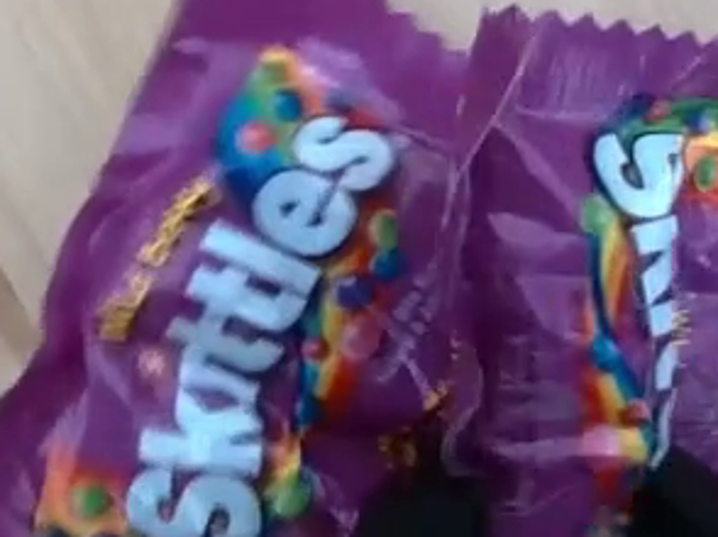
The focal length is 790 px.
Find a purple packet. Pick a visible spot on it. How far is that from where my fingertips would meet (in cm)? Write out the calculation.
Where the fingertips would meet: at (554, 459), depth ≈ 10.9 cm
Purple packet: at (174, 469), depth ≈ 8.6 cm
Ahead = object depth − fingertip depth = 8.6 − 10.9 = -2.3 cm
Right of the fingertips ≈ -4.4 cm
Down from the fingertips ≈ -0.3 cm
Total distance = √(ahead² + right² + down²) = √((-2.3)² + (-4.4)² + (-0.3)²) = 5.0 cm
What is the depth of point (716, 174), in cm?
8.2
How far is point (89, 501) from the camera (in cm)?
8.4
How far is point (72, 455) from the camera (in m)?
0.085
